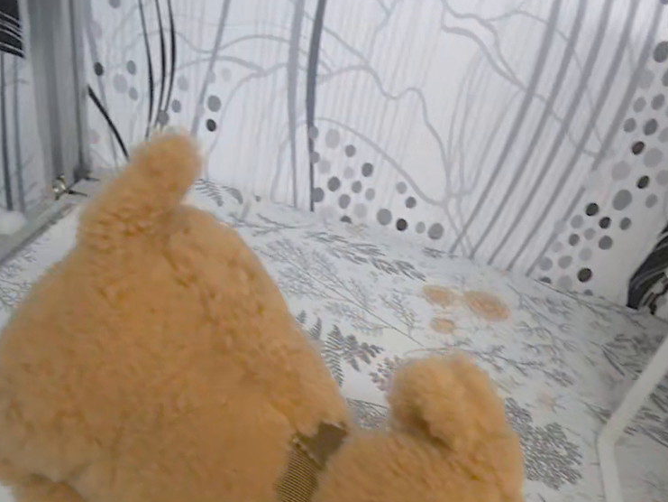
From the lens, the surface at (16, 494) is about 23 centimeters away.
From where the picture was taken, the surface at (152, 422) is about 20 centimeters away.
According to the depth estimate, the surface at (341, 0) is 51 centimeters from the camera.
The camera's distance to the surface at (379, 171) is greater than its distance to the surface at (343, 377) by 16 centimeters.
